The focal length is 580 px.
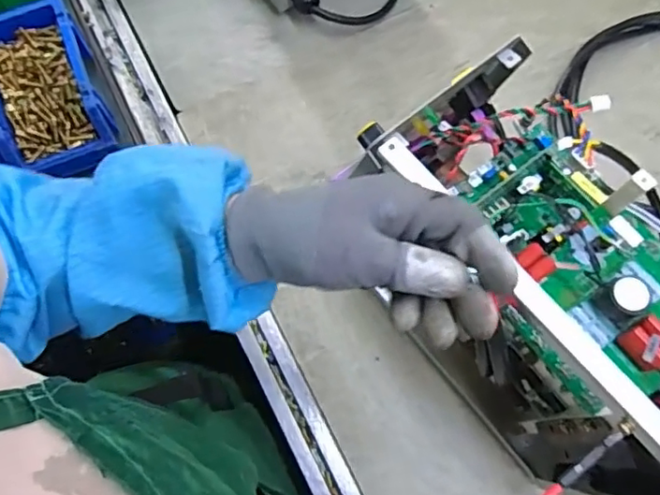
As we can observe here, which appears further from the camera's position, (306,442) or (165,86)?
(165,86)

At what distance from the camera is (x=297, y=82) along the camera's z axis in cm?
63.6

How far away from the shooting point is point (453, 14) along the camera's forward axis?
673 mm

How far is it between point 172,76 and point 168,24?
0.067 m

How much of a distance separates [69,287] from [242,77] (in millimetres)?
395

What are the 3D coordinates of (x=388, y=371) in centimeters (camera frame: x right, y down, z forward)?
(5.6, 12.0, 55.7)

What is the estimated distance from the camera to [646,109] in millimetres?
641

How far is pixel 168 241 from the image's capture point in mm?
325

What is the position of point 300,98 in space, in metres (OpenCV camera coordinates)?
(-0.034, -0.163, 0.638)

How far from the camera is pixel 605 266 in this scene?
39.1cm

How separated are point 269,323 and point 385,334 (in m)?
0.115

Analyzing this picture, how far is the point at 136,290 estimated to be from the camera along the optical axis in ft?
1.092

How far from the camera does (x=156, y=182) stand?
0.986 feet

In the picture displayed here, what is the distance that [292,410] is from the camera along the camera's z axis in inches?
21.91

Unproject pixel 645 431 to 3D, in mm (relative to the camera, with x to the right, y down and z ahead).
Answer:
(173, 102, 321)

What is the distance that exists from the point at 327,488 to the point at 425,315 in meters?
0.302

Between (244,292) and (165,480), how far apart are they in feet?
0.395

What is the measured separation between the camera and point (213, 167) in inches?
12.22

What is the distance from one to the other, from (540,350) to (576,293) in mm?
47
